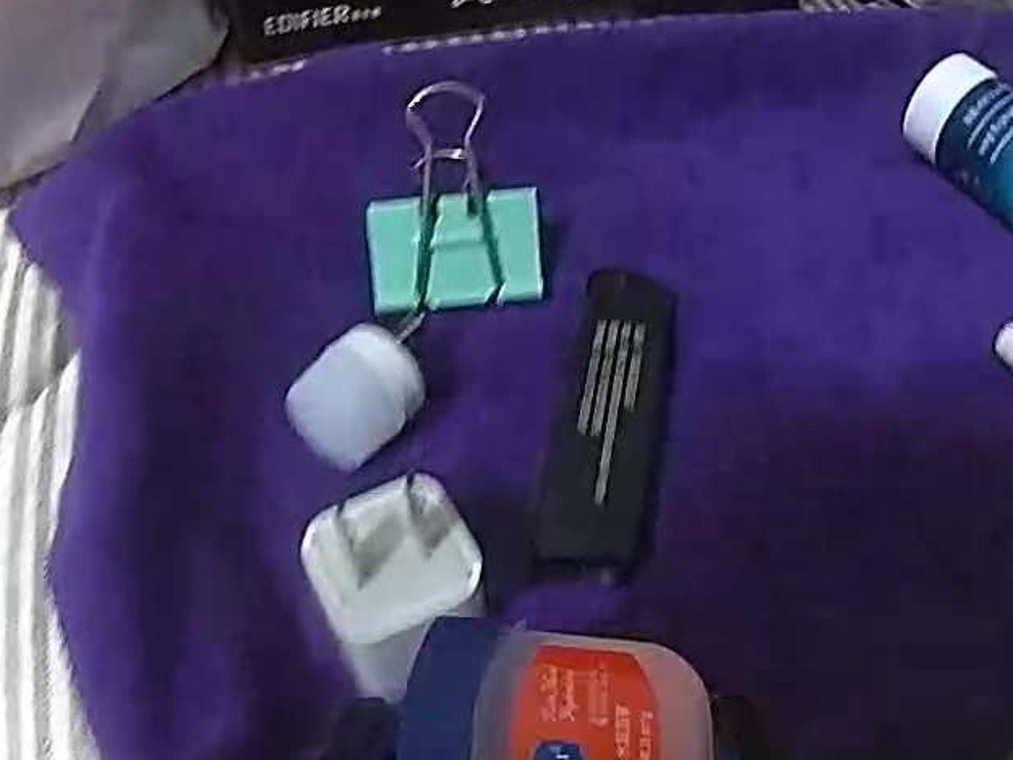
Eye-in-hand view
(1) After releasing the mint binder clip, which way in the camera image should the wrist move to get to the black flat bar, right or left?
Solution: right
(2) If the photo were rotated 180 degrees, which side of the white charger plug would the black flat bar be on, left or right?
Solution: left
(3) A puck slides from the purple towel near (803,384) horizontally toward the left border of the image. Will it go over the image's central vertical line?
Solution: yes
